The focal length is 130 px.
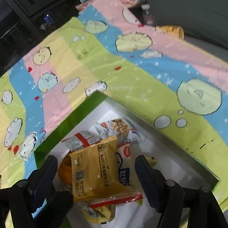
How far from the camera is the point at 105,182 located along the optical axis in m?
0.131

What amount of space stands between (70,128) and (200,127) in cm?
27.4

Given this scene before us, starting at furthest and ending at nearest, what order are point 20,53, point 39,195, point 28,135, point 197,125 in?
point 20,53
point 28,135
point 197,125
point 39,195

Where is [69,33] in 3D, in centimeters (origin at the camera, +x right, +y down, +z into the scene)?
(-19.9, -39.0, 51.5)

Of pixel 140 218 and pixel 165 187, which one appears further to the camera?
pixel 140 218

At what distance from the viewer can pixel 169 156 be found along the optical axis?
0.198 m

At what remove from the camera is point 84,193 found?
0.425 ft

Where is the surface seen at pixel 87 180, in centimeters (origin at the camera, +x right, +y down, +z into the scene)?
(-3.0, 7.9, 13.9)

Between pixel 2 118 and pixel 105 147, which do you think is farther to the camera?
pixel 2 118

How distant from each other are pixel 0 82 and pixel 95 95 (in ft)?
2.104

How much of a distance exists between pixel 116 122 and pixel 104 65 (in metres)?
0.320

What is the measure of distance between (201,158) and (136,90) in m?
0.226

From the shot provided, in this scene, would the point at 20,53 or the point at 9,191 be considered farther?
the point at 20,53

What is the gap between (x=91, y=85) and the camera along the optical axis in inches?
16.42

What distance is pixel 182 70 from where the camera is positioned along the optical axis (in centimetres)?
32.4

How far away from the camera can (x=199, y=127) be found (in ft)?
0.707

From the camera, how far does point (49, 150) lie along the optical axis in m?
0.268

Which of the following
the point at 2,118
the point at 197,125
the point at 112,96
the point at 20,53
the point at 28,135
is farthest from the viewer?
the point at 20,53

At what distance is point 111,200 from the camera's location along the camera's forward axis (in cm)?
13.7

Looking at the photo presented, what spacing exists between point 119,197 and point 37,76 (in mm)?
625

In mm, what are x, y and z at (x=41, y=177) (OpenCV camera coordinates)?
(-49, 43, 71)

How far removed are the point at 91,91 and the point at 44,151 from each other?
0.225m

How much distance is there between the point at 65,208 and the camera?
0.249ft
